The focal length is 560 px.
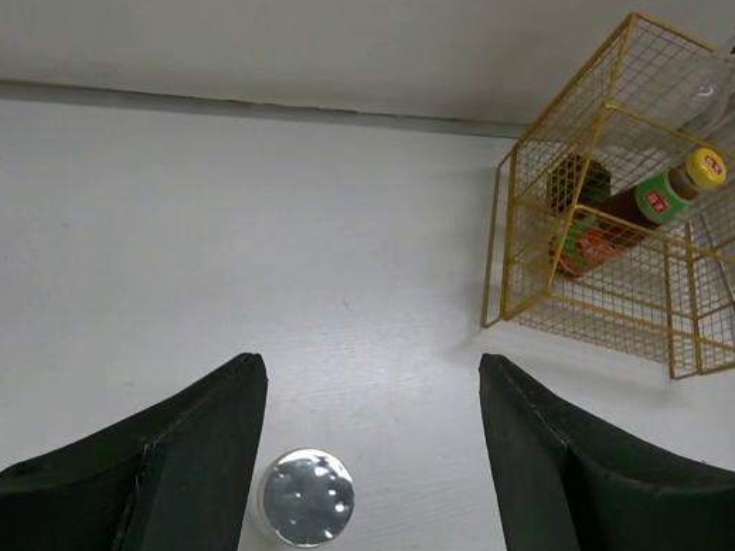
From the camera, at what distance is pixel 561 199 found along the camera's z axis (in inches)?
24.37

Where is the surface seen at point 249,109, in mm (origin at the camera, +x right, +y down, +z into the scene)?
(-124, -175, 603)

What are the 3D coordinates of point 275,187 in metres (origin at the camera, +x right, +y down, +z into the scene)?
(-0.093, -0.089, 0.575)

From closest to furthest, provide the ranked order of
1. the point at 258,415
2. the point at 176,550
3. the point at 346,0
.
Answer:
the point at 176,550
the point at 258,415
the point at 346,0

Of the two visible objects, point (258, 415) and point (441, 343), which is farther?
point (441, 343)

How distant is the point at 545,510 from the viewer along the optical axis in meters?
0.083

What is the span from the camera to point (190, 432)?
0.308ft

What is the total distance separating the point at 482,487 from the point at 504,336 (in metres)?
0.159

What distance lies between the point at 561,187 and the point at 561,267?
3.79 inches

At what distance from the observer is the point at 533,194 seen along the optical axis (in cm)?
64.7

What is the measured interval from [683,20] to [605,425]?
66.0 cm

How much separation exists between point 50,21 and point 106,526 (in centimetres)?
54.5

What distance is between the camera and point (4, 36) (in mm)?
499

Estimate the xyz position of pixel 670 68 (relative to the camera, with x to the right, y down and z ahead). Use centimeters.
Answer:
(26.9, -18.4, 48.6)

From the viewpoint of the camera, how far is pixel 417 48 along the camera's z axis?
579 millimetres

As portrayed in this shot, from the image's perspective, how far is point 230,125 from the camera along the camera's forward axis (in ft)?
1.928

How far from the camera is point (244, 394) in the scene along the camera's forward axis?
0.127 meters

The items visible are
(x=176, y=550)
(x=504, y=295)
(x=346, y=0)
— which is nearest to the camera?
(x=176, y=550)

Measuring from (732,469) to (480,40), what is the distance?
0.558m

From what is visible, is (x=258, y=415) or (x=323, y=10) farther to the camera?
(x=323, y=10)

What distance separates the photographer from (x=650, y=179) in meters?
0.484

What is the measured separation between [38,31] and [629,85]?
23.19 inches

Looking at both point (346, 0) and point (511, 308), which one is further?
point (511, 308)
